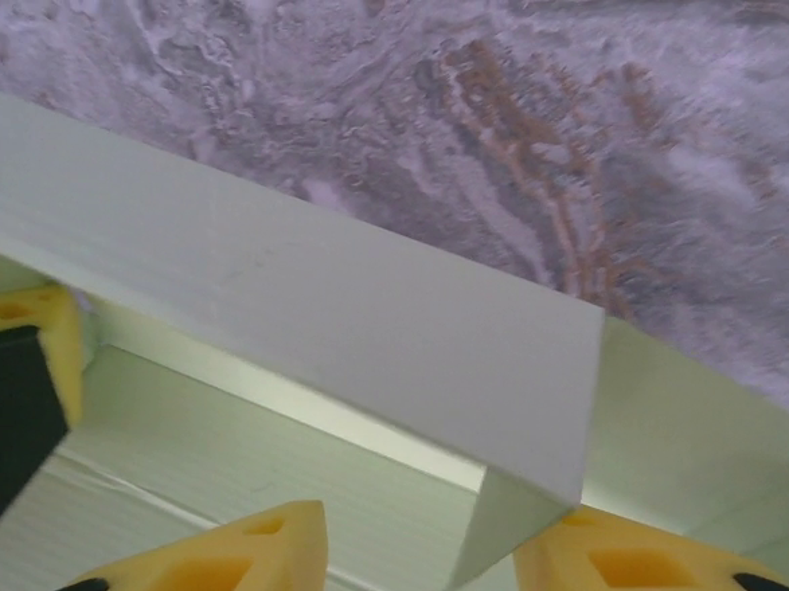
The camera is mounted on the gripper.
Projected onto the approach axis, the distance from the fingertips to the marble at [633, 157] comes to 0.154 m.
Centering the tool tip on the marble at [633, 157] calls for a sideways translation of 0.090 m right.
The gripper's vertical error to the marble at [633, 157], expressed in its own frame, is 0.042 m up.
